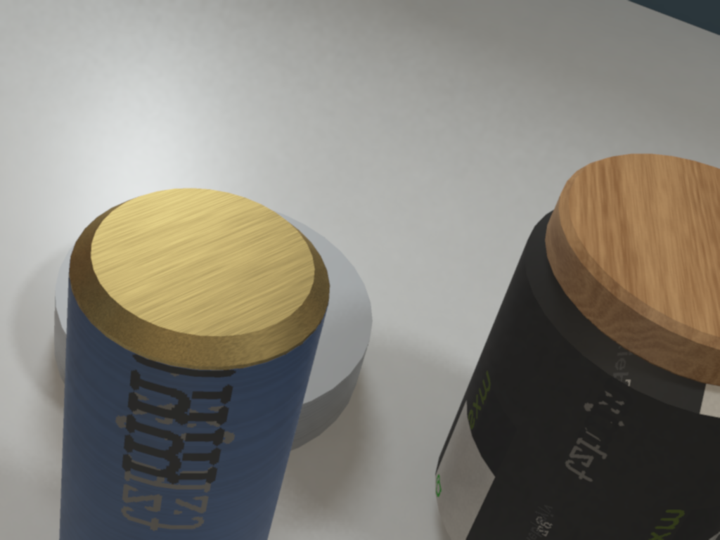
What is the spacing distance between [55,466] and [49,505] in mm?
15

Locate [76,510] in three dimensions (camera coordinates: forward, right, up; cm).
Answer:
(23.9, -6.5, -5.5)

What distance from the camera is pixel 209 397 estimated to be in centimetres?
20.0

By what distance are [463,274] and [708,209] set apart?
0.164m

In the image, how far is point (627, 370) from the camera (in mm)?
255

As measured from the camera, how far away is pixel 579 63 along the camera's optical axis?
0.606 m

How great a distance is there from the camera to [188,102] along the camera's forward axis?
0.492 metres

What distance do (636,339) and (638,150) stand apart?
31.5 cm

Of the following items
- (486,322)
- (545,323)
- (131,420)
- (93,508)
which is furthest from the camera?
(486,322)

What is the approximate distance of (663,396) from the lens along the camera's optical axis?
0.830 feet

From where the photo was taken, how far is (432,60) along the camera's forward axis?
572 mm

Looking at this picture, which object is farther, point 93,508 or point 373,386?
point 373,386

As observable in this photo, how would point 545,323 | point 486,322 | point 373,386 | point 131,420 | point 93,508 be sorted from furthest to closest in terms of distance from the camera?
1. point 486,322
2. point 373,386
3. point 545,323
4. point 93,508
5. point 131,420

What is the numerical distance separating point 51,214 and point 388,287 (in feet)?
0.450

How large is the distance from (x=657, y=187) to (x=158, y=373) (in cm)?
15.7

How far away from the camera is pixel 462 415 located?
32.4 cm

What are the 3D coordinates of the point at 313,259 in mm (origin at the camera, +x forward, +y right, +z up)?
(218, -10, 2)

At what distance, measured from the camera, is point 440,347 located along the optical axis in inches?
15.84

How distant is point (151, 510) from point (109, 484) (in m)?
0.010

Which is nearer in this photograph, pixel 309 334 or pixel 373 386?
pixel 309 334

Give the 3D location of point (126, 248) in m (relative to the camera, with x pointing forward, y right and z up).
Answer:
(0.208, -0.047, 0.004)

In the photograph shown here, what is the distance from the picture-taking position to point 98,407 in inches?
8.25
